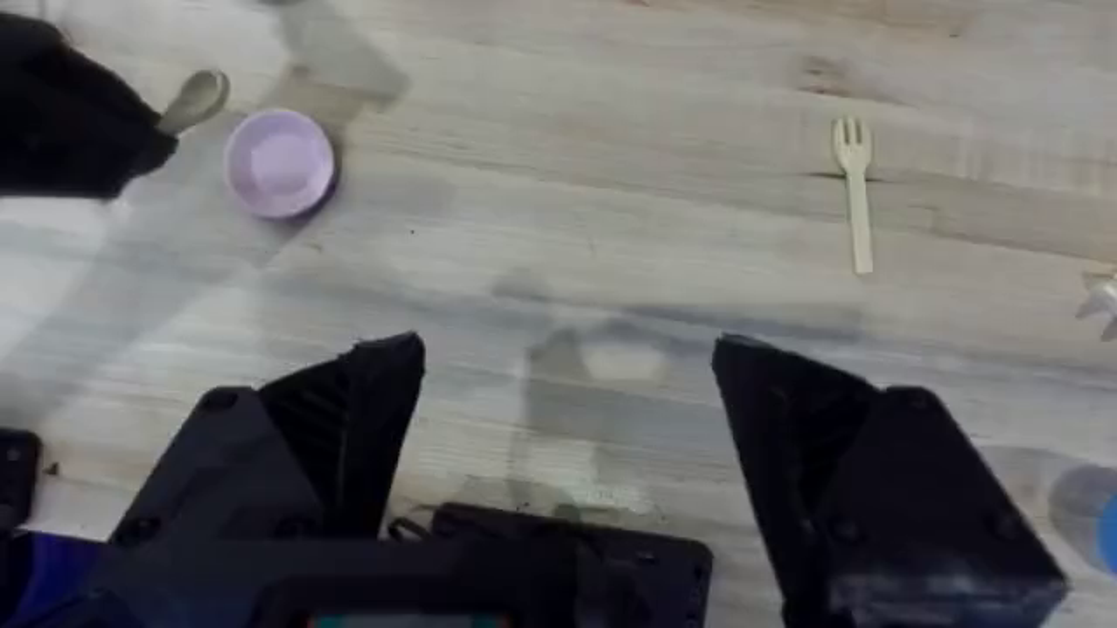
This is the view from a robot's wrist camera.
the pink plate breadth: 3 inches.
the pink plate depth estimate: 18 inches.
